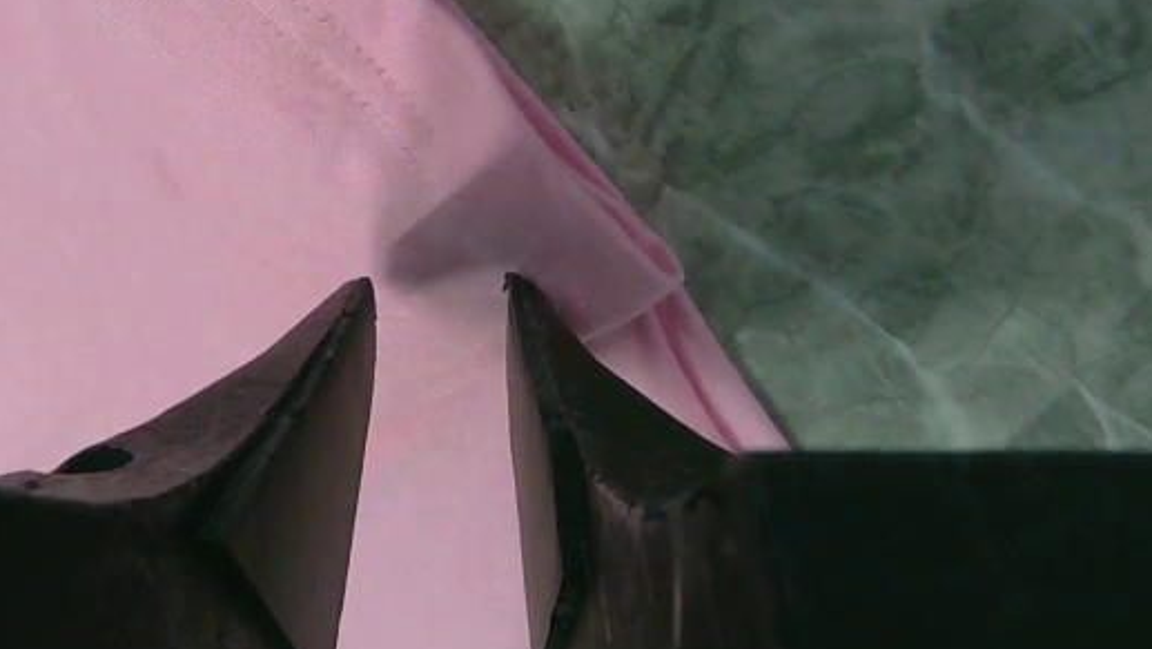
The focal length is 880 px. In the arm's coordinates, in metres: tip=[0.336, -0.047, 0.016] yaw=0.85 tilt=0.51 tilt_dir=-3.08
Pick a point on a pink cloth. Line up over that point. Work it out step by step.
Pink cloth: pixel (128, 90)
Going straight down, the gripper lands at: (449, 289)
Offset right in the picture ≈ -0.059 m
Offset up in the picture ≈ 0.031 m
Picture right, in the arm's axes = (cos(yaw), sin(yaw)) = (cos(0.85), sin(0.85)) = (0.660, 0.751)
Picture up, in the arm's axes = (-sin(yaw), cos(yaw)) = (-0.751, 0.660)
Move = offset right · picture right + offset up · picture up = -0.059 · (0.660, 0.751) + 0.031 · (-0.751, 0.660) = (-0.062, -0.024) m
Goal = tip + move = (0.336, -0.047) + (-0.062, -0.024) = (0.274, -0.071) m
Distance to move = √((-0.062)² + (-0.024)²) = 0.066 m
Already lined up (within 0.02 m)? 0.066 ≥ 0.02, so no
